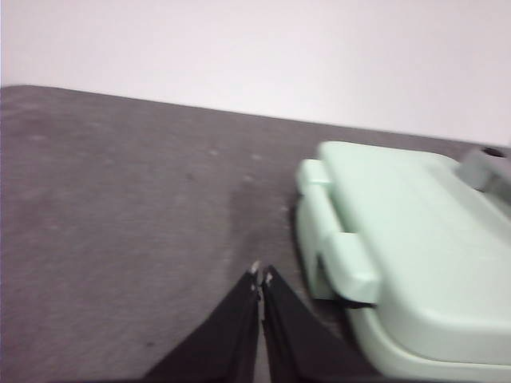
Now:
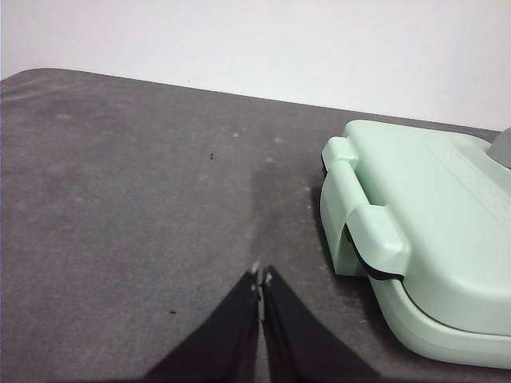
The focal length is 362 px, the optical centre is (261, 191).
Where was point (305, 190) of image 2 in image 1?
[283, 210]
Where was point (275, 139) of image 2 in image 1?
[253, 156]
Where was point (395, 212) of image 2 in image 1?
[366, 240]
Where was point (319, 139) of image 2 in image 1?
[297, 155]
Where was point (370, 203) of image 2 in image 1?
[344, 228]
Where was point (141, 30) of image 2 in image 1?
[117, 47]
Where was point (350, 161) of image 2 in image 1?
[323, 185]
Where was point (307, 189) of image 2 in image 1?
[285, 209]
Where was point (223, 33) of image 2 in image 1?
[200, 50]
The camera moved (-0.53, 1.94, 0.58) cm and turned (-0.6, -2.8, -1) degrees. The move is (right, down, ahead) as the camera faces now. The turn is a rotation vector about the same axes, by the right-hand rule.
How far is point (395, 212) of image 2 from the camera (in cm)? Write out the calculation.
Match in image 1: (366, 240)
Lens distortion: small
Without the rotation = (366, 240) rotated by (0.6, 2.8, 1) degrees = (384, 239)
Shift in y = 239 - 212 = 27 px
Pixels from centre = 239 - 191 = 48 px
Depth = (focal length * move down - pixels from centre * move ahead) / shift = (362 * 1.94 - 48 * 0.58) / 27 = (702.28 - 27.84) / 27 = 674.44 / 27 = 25.0 cm
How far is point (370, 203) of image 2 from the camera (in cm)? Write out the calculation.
Match in image 1: (344, 228)
Lens distortion: small
Without the rotation = (344, 228) rotated by (0.6, 2.8, 1) degrees = (362, 226)
Shift in y = 226 - 203 = 23 px
Pixels from centre = 226 - 191 = 35 px
Depth = (focal length * move down - pixels from centre * move ahead) / shift = (362 * 1.94 - 35 * 0.58) / 23 = (702.28 - 20.3) / 23 = 681.98 / 23 = 29.7 cm
